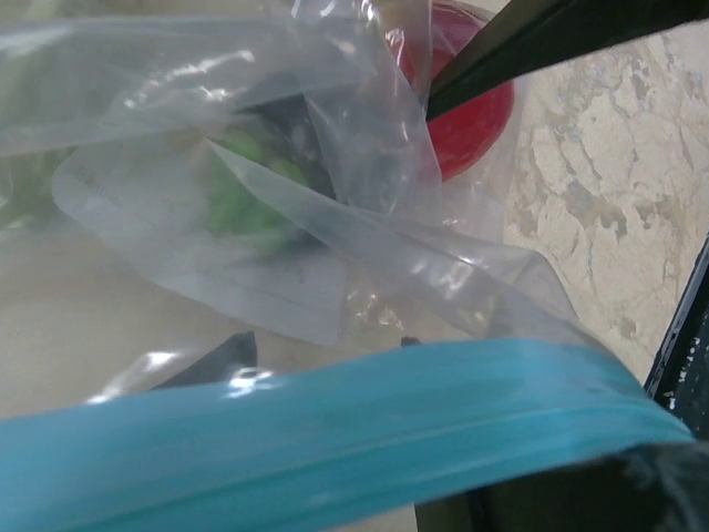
Not the pixel distance, the real one: how far is the spot at [609, 112] from the spot at [608, 318]?
Answer: ~145mm
Under 170mm from the camera, the spot at [487, 235]?
Answer: no
Distance of the spot at [608, 318] from camera < 100mm?
Answer: no
Looking at this photo, what's the depth of the spot at [609, 112]?
Answer: ~316mm
Farther one, the spot at [296, 327] or the spot at [592, 278]?
Answer: the spot at [592, 278]
From this vantage point, how far off is the spot at [625, 155]?
Answer: ~308mm
Is it more than 300mm from the camera to the spot at [14, 254]?
Answer: no
